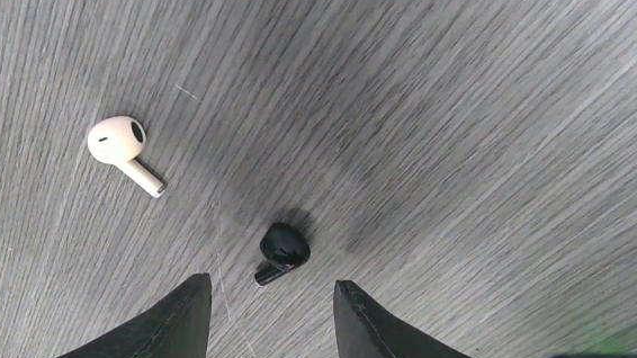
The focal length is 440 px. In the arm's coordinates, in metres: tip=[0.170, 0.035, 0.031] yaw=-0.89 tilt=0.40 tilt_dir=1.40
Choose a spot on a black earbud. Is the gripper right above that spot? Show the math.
Black earbud: at (283, 247)
Going straight down, the gripper lands at: (277, 273)
Error right in the image ≈ 0.001 m
Error up in the image ≈ 0.011 m
Image right, in the arm's axes = (cos(yaw), sin(yaw)) = (cos(-0.89), sin(-0.89)) = (0.629, -0.777)
Image up, in the arm's axes = (-sin(yaw), cos(yaw)) = (0.777, 0.629)
Move = error right · image right + error up · image up = 0.001 · (0.629, -0.777) + 0.011 · (0.777, 0.629) = (0.009, 0.006) m
Target = tip + move = (0.170, 0.035) + (0.009, 0.006) = (0.179, 0.041) m
Length of the move = √(0.009² + 0.006²) = 0.011 m
Lined up (within 0.02 m)? 0.011 < 0.02, so yes
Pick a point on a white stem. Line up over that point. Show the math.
White stem: at (133, 168)
Going straight down, the gripper lands at: (277, 273)
Error right in the image ≈ -0.054 m
Error up in the image ≈ 0.032 m
Image right, in the arm's axes = (cos(yaw), sin(yaw)) = (cos(-0.89), sin(-0.89)) = (0.629, -0.777)
Image up, in the arm's axes = (-sin(yaw), cos(yaw)) = (0.777, 0.629)
Move = error right · image right + error up · image up = -0.054 · (0.629, -0.777) + 0.032 · (0.777, 0.629) = (-0.009, 0.062) m
Target = tip + move = (0.170, 0.035) + (-0.009, 0.062) = (0.161, 0.097) m
Length of the move = √((-0.009)² + 0.062²) = 0.063 m
Lined up to begin with (within 0.02 m)? 0.063 ≥ 0.02, so no
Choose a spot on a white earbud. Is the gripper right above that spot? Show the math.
White earbud: at (115, 140)
Going straight down, the gripper lands at: (277, 273)
Error right in the image ≈ -0.054 m
Error up in the image ≈ 0.045 m
Image right, in the arm's axes = (cos(yaw), sin(yaw)) = (cos(-0.89), sin(-0.89)) = (0.629, -0.777)
Image up, in the arm's axes = (-sin(yaw), cos(yaw)) = (0.777, 0.629)
Move = error right · image right + error up · image up = -0.054 · (0.629, -0.777) + 0.045 · (0.777, 0.629) = (0.001, 0.070) m
Target = tip + move = (0.170, 0.035) + (0.001, 0.070) = (0.171, 0.105) m
Length of the move = √(0.001² + 0.070²) = 0.070 m
Lined up (within 0.02 m)? 0.070 ≥ 0.02, so no
